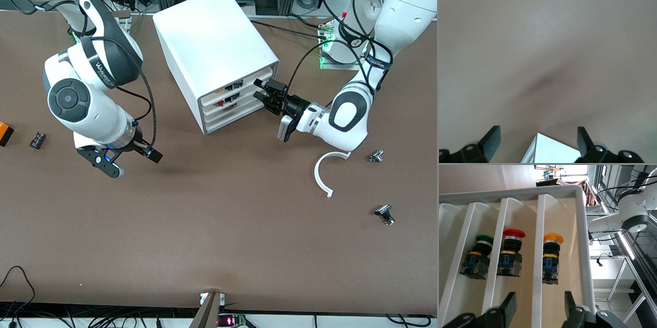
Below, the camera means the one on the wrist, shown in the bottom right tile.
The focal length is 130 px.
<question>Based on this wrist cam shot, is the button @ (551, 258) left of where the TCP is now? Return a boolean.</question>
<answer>false</answer>
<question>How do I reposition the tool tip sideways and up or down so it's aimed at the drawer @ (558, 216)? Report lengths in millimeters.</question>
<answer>right by 29 mm and up by 116 mm</answer>
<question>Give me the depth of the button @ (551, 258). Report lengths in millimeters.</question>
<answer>about 199 mm</answer>
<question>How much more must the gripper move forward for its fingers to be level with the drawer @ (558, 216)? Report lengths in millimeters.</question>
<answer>about 109 mm</answer>
